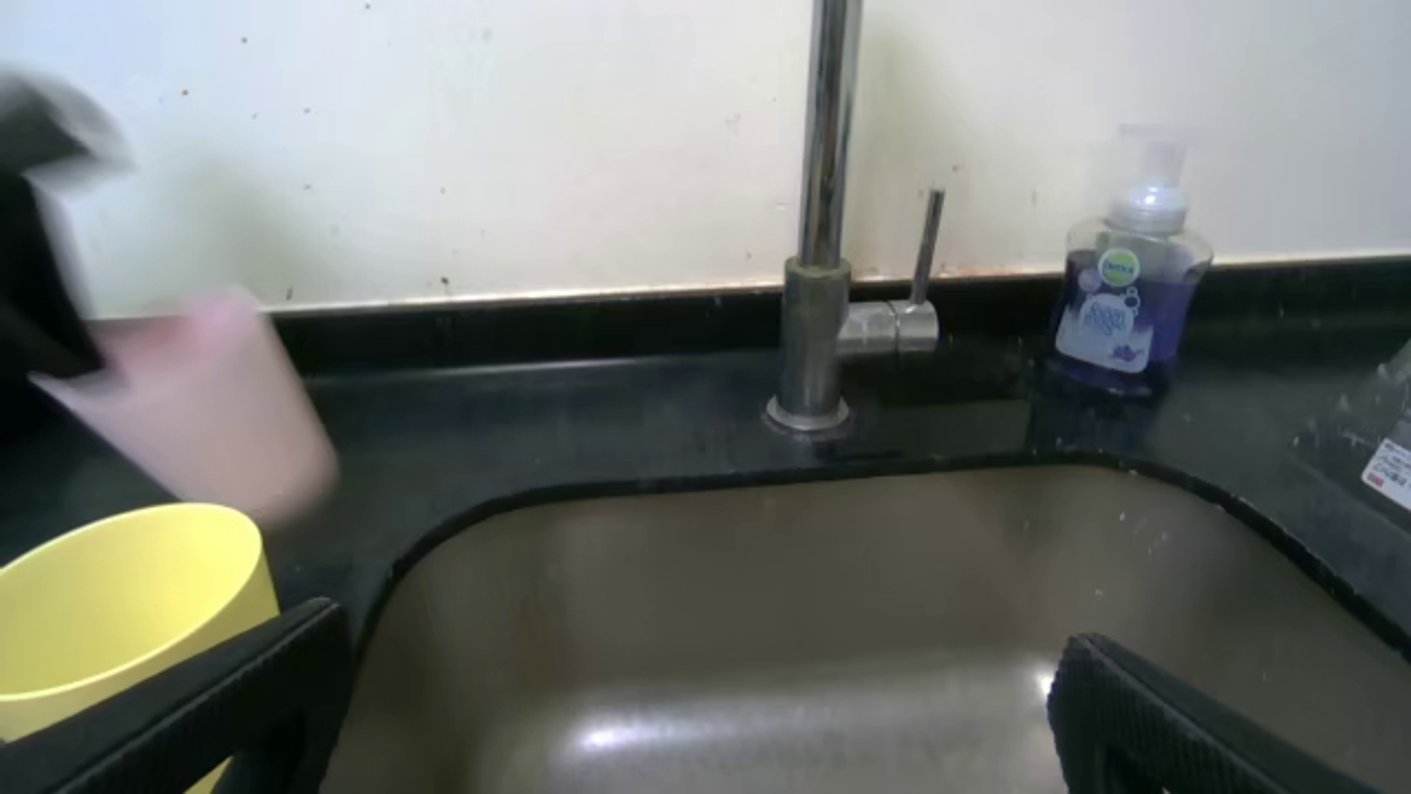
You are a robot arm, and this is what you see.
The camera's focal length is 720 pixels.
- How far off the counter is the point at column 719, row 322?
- 2.8 cm.
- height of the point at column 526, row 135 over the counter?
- 15.4 cm.
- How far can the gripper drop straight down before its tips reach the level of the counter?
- 15.7 cm.
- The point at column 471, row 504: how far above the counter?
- 0.0 cm.
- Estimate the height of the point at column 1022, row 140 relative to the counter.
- 14.1 cm.
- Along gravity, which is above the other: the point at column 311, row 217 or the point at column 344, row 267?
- The point at column 311, row 217.
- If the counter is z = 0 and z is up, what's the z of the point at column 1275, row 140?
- 13.6 cm.
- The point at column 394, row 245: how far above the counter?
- 8.9 cm.
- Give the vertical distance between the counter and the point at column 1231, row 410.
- 0.0 cm.
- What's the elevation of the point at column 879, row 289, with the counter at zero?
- 4.5 cm.
